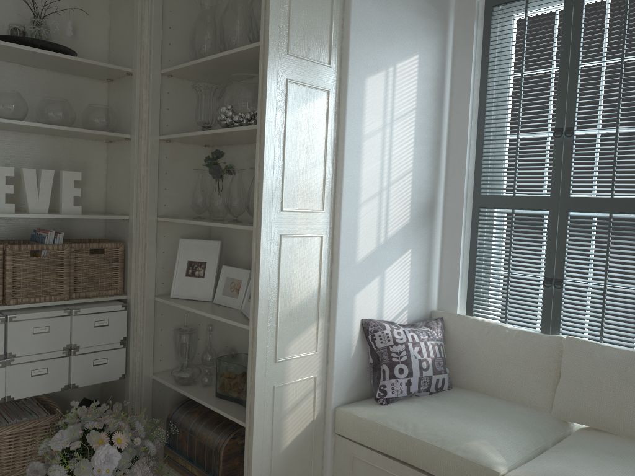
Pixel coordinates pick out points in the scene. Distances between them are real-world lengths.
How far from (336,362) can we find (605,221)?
4.24 ft

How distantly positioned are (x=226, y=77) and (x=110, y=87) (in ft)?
2.31

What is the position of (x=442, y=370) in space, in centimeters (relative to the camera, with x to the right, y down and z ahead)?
(58, 62, 257)

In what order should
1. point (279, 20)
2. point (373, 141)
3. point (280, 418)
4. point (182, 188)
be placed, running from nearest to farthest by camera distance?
point (279, 20) → point (280, 418) → point (373, 141) → point (182, 188)

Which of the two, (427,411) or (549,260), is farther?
(549,260)

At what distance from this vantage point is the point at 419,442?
210 cm

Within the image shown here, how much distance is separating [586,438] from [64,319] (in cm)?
229

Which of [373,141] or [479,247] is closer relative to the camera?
[373,141]

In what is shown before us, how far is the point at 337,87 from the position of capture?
7.65ft

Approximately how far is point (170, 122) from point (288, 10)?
100 centimetres

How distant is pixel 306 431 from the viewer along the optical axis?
2.36 m

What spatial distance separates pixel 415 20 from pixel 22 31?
71.4 inches

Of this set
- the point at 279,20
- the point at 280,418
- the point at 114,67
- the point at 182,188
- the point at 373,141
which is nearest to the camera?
the point at 279,20

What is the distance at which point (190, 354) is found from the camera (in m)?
2.84

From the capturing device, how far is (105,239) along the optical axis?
9.72 feet

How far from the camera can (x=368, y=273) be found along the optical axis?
251 centimetres

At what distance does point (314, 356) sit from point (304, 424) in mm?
292

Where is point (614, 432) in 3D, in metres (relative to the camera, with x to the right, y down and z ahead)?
(1.17, 0.77, 2.17)

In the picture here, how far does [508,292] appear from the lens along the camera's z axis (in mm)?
2636

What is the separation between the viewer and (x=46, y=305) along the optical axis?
2545mm

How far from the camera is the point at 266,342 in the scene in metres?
2.16

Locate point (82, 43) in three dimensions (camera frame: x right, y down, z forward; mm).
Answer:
(-1233, -1025, 2890)

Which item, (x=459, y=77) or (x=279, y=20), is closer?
(x=279, y=20)
